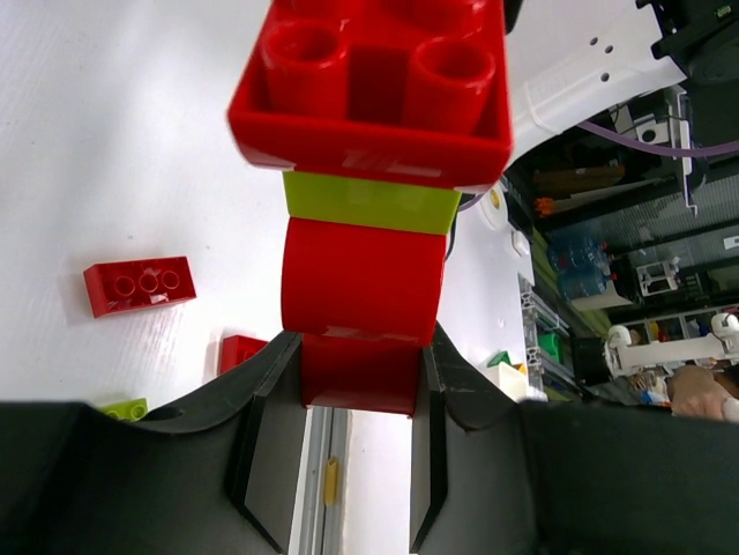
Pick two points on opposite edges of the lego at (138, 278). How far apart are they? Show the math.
Physical span ≈ 3.2 cm
Endpoints: (135, 260), (143, 308)
Span in the image = √((143 − 135)² + (308 − 260)²) = 49 px
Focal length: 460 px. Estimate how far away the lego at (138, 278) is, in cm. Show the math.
Distance from the camera = focal length × physical span / span in the image = 460 × 3.2 / 49 = 30.0 cm
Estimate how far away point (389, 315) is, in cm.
10.6
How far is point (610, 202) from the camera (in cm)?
403.3
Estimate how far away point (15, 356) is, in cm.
25.1
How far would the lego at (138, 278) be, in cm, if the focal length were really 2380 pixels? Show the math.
Distance from the camera = focal length × physical span / span in the image = 2380 × 3.2 / 49 = 155.4 cm
